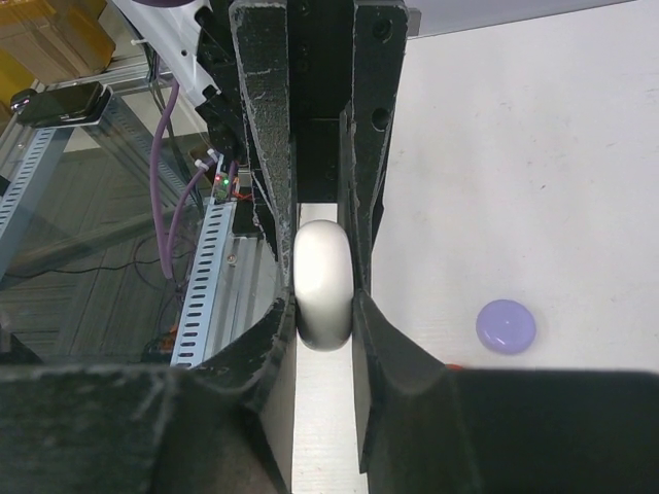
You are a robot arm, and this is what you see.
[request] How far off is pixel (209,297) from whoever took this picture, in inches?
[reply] 17.9
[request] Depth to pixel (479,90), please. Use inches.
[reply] 20.3
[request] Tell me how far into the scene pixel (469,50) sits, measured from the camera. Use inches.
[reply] 21.9
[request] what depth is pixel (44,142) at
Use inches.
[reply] 26.6
